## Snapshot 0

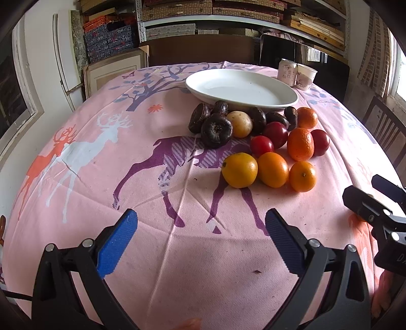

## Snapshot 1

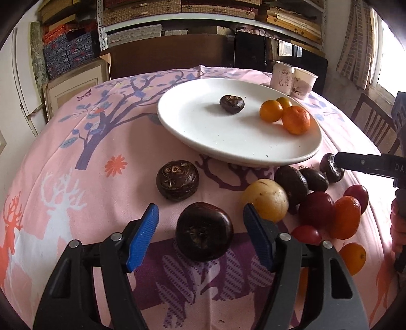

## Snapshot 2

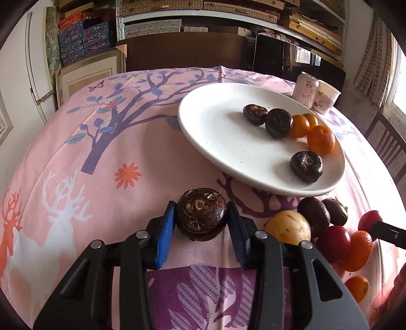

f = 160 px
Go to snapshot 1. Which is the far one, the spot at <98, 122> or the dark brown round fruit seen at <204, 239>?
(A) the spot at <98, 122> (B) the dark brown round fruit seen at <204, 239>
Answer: (A) the spot at <98, 122>
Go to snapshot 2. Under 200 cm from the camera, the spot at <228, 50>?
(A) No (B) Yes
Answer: (B) Yes
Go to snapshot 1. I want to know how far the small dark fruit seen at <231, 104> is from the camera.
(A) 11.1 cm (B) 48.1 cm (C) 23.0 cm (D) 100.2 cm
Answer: (C) 23.0 cm
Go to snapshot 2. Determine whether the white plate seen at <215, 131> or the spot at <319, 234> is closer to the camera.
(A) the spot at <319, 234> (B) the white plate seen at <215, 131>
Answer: (A) the spot at <319, 234>
